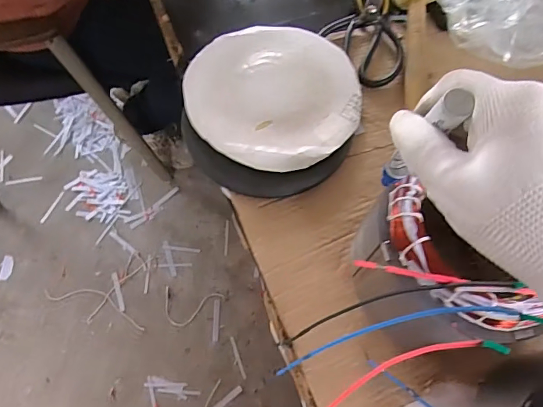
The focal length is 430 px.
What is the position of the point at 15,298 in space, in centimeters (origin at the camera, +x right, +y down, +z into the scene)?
(-74.1, 27.6, 123.4)

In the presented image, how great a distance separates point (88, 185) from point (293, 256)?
1128 mm

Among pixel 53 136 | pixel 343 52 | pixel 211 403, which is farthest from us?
pixel 53 136

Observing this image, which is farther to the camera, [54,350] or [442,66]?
[54,350]

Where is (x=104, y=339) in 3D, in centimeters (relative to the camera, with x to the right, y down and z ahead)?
(-46.1, 37.6, 117.7)

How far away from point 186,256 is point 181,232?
78 mm

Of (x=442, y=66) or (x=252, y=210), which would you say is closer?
(x=252, y=210)

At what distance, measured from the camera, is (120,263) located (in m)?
1.263

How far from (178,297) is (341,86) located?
896 mm

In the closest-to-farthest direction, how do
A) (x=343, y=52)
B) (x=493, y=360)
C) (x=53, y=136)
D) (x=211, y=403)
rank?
1. (x=493, y=360)
2. (x=343, y=52)
3. (x=211, y=403)
4. (x=53, y=136)

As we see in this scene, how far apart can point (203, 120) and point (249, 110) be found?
5.6 cm

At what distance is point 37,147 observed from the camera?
1454mm

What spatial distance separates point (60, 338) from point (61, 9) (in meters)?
0.850

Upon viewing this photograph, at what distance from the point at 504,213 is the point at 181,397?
1.130 m

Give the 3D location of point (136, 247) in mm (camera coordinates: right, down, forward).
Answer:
(-410, 134, 1295)

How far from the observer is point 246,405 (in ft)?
3.659

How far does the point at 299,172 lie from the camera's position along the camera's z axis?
1.570 ft

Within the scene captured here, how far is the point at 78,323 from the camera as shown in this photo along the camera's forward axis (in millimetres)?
1198

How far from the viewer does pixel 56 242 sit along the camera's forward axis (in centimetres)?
130.7

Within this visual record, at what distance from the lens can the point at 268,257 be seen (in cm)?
44.9

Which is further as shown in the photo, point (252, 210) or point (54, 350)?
point (54, 350)

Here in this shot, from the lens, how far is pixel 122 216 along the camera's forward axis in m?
1.336

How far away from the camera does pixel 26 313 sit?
1.210 metres
